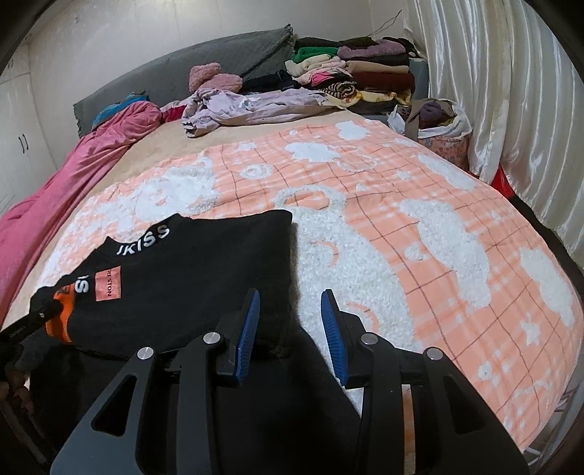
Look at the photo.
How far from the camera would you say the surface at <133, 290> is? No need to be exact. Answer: 21 centimeters
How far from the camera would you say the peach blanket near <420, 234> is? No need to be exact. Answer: 23 centimeters
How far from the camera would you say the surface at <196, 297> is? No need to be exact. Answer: 20 centimeters
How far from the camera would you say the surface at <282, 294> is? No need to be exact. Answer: 19 centimeters
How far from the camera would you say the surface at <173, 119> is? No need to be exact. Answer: 130 centimeters
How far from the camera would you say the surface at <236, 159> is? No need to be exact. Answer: 47 centimeters
